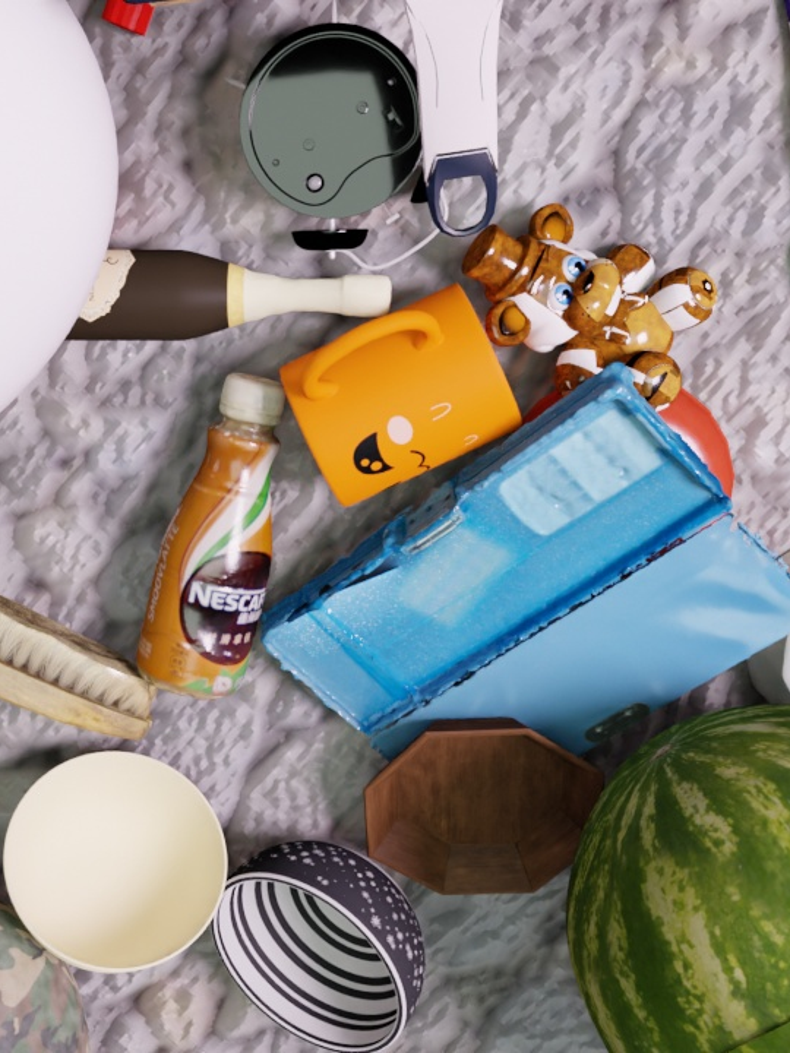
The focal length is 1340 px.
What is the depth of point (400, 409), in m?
0.610
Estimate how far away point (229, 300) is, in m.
0.652
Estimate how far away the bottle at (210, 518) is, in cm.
69.7
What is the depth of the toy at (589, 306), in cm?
65.4
